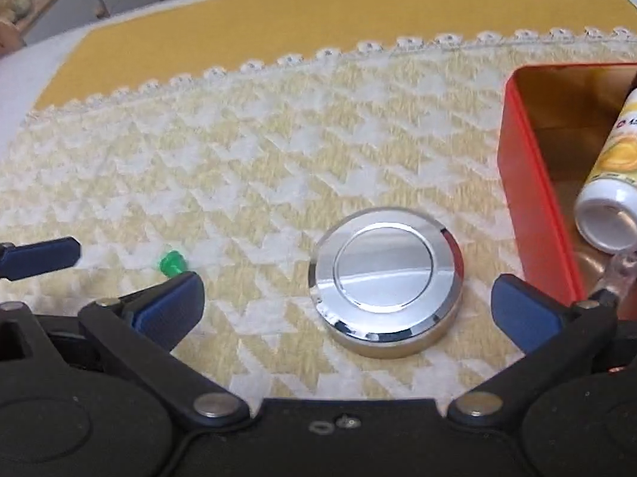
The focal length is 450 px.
Query: What gripper opening do I need for the silver lid at column 387, row 271?
Result: 7.3 centimetres
Query: Measure the straight-line distance from the white bottle at column 619, row 203 to the silver lid at column 387, row 271.
Result: 11.5 centimetres
Query: Work out how far the silver lid at column 387, row 271 is from the camera's viewpoint.
Result: 20.6 centimetres
Query: closest to cam between the red box at column 559, row 115 and the white bottle at column 619, row 203?
Result: The white bottle
